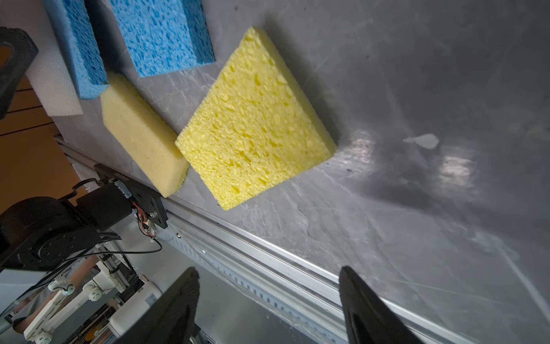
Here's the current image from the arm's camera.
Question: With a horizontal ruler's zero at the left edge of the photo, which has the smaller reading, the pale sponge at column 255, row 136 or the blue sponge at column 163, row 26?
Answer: the blue sponge

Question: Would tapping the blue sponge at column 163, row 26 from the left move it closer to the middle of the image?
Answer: yes

